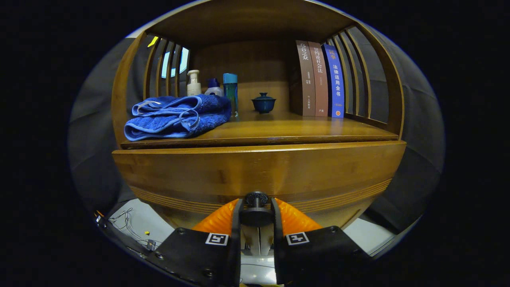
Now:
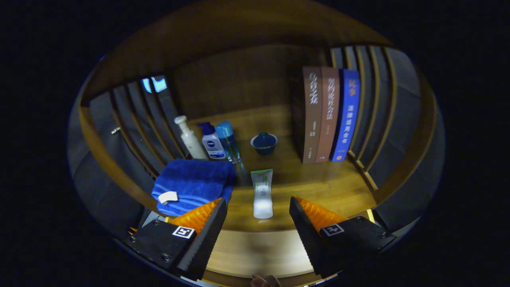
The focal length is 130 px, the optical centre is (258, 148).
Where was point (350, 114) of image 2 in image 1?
[336, 71]
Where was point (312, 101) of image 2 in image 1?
[304, 58]
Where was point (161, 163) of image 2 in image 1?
hidden
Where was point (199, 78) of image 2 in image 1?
[216, 56]
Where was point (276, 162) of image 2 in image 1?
[275, 115]
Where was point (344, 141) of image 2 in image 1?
[338, 94]
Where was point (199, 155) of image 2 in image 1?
hidden
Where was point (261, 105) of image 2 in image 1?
[263, 80]
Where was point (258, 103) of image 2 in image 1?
[260, 78]
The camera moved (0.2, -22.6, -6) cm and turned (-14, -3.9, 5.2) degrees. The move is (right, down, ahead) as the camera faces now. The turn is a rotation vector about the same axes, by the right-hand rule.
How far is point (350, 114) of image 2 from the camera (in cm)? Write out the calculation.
Same point in image 1: (336, 71)
Lens distortion: too large to triangulate
Depth by eye ≈ 22.3 cm
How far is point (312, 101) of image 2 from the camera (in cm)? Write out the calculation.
Same point in image 1: (304, 58)
Lens distortion: too large to triangulate
Depth by eye ≈ 22.0 cm
